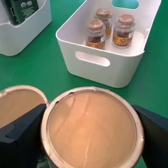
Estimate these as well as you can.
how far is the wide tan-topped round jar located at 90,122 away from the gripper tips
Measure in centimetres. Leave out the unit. 2.3
